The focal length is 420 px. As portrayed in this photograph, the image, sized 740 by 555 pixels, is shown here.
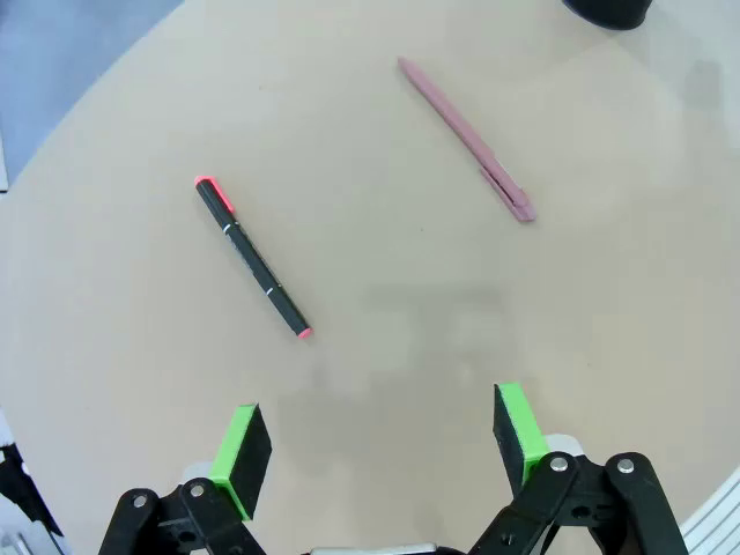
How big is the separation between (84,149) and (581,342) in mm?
430

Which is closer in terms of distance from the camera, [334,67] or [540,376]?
[540,376]

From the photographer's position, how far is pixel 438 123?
10.15 inches

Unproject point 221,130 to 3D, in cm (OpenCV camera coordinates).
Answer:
(-11.2, -11.6, 28.4)

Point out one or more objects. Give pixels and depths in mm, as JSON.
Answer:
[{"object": "black red-tipped pen", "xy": [252, 258], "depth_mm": 257}]

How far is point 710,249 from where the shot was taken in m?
0.22

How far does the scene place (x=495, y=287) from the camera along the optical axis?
24.3 centimetres

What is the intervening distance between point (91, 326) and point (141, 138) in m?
0.16

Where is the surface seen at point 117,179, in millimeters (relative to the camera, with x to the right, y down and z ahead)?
(-212, -89, 297)

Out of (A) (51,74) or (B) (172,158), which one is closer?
(B) (172,158)

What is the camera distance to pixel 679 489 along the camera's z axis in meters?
0.21

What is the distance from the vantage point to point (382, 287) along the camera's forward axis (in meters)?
0.25

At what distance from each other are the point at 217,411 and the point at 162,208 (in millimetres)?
154

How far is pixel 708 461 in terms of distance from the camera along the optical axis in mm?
205

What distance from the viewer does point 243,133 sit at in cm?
28.0

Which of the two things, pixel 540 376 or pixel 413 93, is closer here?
pixel 540 376

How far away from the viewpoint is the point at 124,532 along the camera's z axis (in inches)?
2.96

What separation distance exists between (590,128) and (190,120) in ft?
0.96
